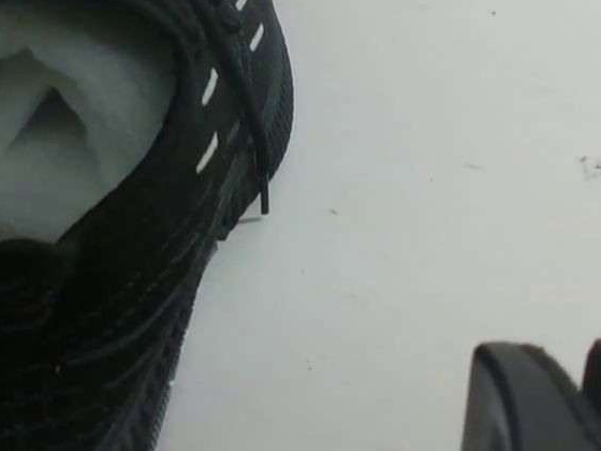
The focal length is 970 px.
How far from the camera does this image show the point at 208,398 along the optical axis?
252 millimetres

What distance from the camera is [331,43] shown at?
1.194ft

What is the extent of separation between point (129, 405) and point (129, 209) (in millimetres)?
45

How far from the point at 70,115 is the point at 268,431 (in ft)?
0.311

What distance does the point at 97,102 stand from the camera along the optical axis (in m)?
0.221

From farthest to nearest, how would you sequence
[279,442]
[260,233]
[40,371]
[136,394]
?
1. [260,233]
2. [279,442]
3. [136,394]
4. [40,371]

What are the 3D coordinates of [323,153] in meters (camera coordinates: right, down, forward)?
(0.007, -0.024, 0.321)

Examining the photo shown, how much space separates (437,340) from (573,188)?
79 mm

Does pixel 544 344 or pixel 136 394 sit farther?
pixel 544 344

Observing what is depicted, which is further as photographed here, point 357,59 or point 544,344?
point 357,59

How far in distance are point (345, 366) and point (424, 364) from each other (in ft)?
0.069

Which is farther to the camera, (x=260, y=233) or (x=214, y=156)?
(x=260, y=233)

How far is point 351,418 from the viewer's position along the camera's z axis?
253 mm

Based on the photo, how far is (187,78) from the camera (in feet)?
0.681

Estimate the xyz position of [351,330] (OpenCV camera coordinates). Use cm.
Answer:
(1.4, 2.9, 27.3)

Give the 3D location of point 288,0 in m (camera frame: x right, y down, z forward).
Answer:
(-0.005, -0.088, 0.381)

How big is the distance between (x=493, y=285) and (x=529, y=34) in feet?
0.417

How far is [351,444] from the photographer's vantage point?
0.248 metres

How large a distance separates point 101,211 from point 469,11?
0.806 feet

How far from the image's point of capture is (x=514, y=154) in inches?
12.92

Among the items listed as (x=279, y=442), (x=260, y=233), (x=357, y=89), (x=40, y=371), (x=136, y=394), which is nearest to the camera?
(x=40, y=371)

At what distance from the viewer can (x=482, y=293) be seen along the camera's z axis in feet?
0.939

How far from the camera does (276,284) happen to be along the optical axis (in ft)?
0.921
